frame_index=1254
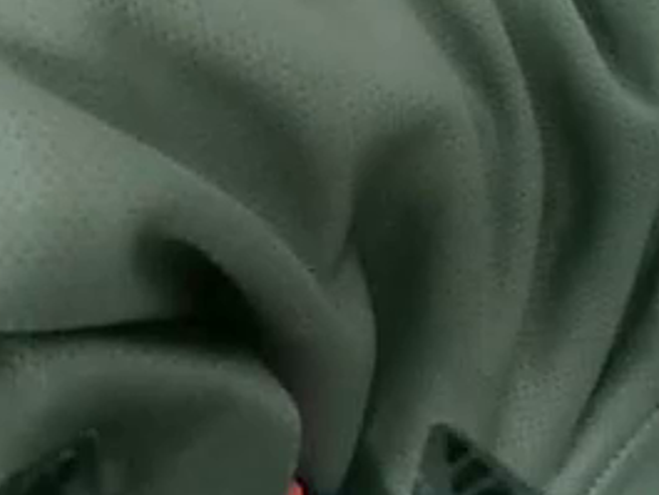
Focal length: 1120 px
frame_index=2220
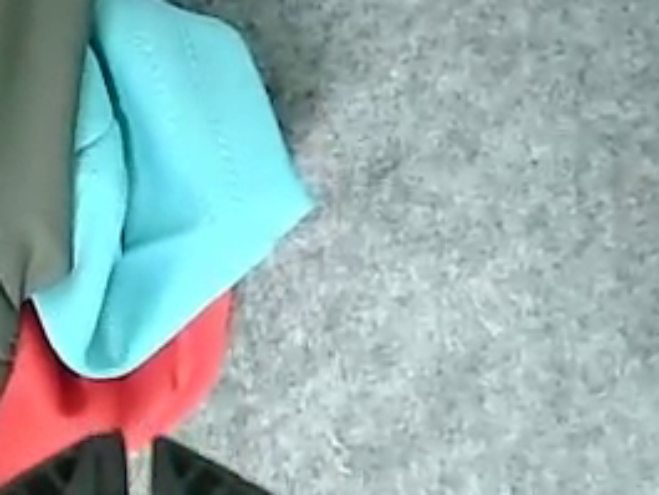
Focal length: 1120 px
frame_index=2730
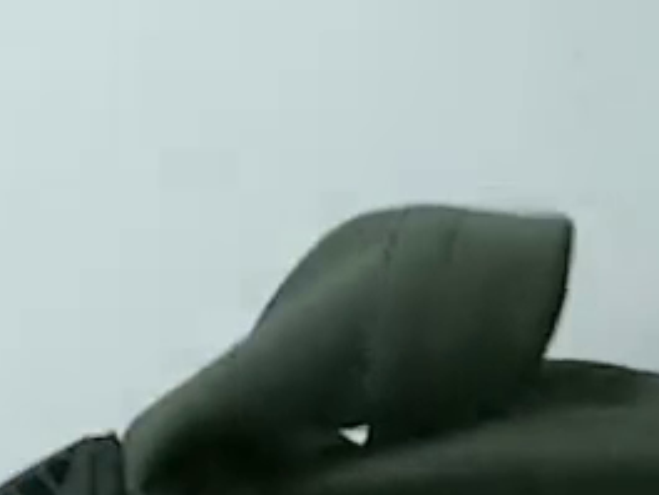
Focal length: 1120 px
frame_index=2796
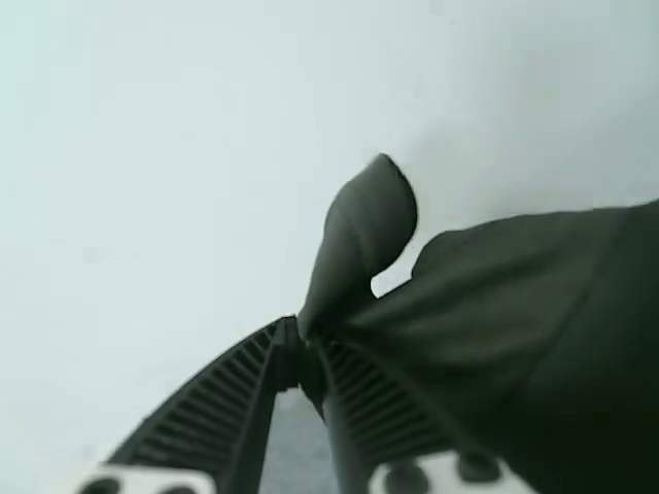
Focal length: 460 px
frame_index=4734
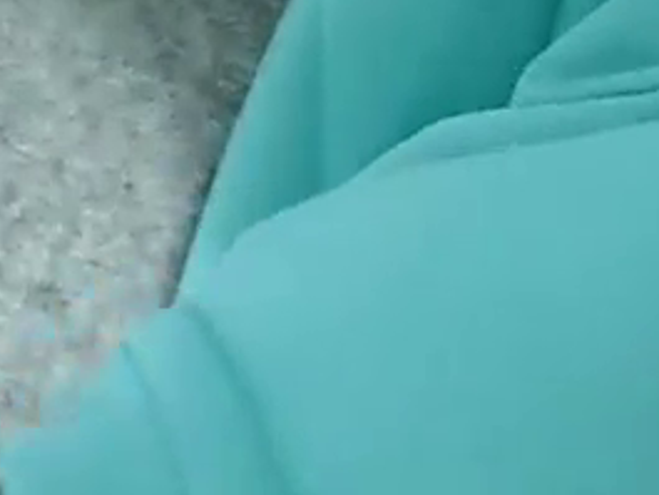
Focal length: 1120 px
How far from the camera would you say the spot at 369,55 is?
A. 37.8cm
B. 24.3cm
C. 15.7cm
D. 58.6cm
C
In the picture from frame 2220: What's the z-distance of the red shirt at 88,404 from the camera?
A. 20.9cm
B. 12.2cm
A
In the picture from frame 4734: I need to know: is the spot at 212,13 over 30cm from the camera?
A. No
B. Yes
A
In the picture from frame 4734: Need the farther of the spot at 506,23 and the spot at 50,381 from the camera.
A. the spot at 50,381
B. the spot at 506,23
A
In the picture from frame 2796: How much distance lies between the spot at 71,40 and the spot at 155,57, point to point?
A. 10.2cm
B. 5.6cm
B
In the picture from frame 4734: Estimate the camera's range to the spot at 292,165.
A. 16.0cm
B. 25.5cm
A
